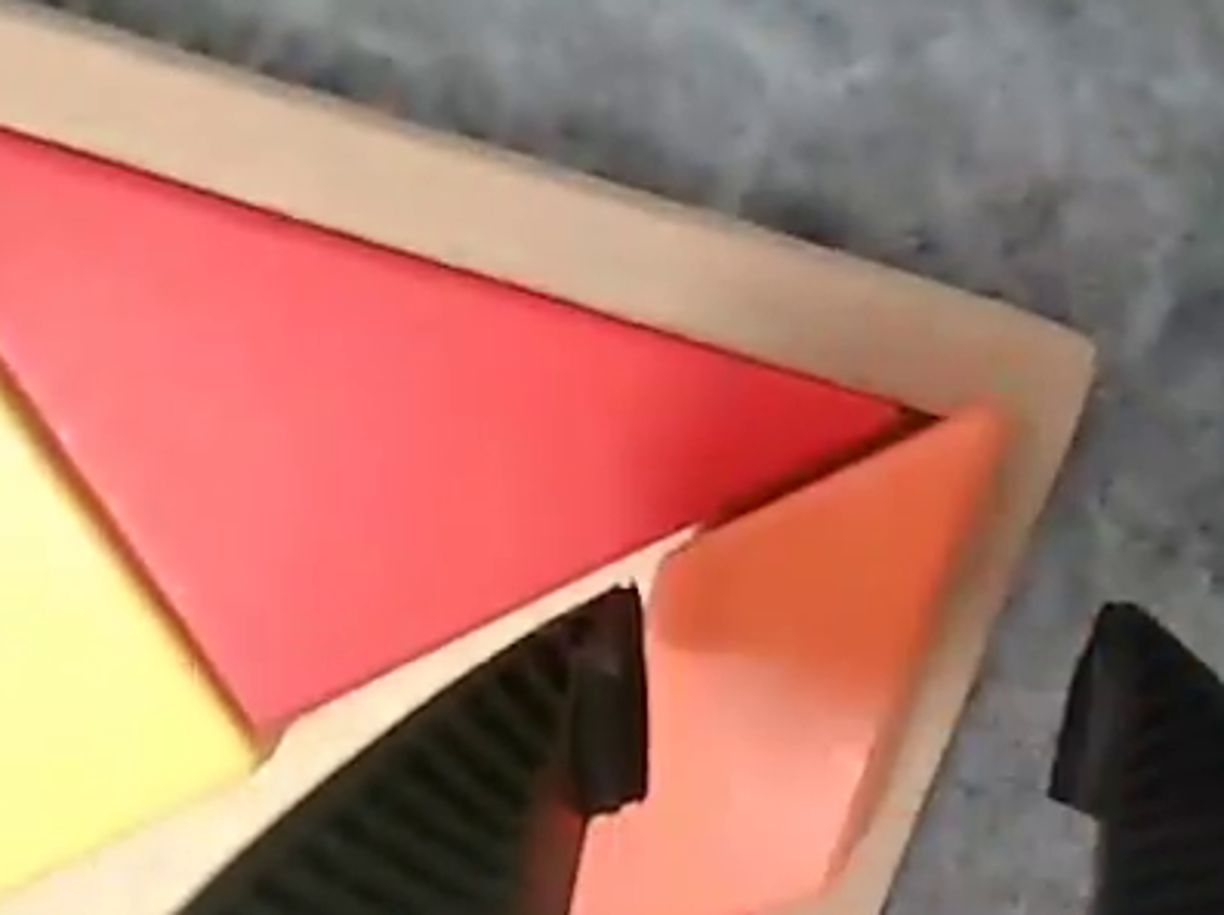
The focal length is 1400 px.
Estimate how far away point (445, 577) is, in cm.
13.0
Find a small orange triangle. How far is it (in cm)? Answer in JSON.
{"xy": [793, 617], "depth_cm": 12.9}
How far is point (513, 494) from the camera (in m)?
0.128
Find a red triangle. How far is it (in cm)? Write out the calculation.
Position in the image: (349, 445)
Endpoints: (224, 682), (360, 240)
Size in the image = sqrt((360 - 224)**2 + (682 - 240)**2) = 462 px
Real size ~ 4.5 cm
Depth = focal length * real size / size in the image = 1400 * 4.5 / 462 = 13.6 cm
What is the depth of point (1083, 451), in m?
0.136
